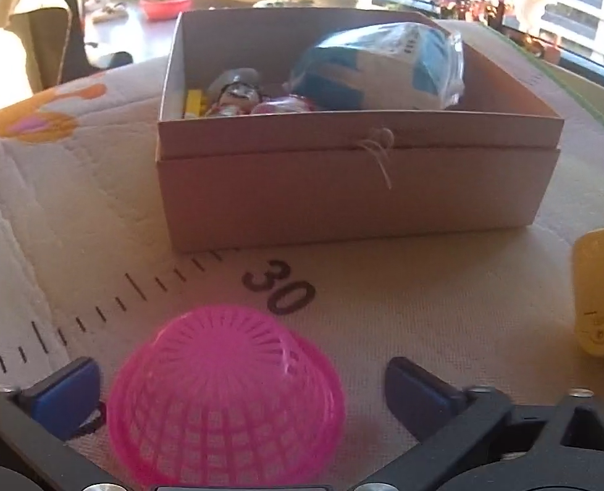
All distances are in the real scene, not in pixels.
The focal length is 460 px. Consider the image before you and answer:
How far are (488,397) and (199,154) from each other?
13.9 centimetres

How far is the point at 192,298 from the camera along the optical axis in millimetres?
193

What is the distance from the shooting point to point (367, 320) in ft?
0.627

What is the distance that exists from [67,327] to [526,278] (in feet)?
0.715

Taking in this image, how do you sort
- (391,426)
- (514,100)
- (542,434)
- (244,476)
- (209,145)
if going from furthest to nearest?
(514,100), (209,145), (391,426), (244,476), (542,434)

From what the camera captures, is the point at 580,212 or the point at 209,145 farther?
the point at 580,212

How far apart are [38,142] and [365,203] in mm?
231

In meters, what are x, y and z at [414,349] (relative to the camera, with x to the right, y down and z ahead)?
(0.046, 0.042, 0.181)

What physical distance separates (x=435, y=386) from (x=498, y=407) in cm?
2.6

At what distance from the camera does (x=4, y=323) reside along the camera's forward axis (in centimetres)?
17.2

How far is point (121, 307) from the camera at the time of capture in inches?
7.34

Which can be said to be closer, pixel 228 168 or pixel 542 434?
pixel 542 434

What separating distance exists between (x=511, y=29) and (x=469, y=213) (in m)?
2.044

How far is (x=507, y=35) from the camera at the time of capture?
179.6 centimetres

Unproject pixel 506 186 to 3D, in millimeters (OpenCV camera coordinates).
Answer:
(106, -30, 220)

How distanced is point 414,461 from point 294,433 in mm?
67

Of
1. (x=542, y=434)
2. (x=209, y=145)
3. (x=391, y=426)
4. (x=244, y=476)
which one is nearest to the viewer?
(x=542, y=434)

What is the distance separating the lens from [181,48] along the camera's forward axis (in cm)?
29.2

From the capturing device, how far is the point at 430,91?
0.781ft

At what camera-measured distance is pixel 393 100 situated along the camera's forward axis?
0.827 feet

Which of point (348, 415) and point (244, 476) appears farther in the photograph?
point (348, 415)

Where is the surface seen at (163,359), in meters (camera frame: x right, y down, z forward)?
(-0.041, 0.035, 0.133)

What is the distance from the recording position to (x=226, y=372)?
130mm
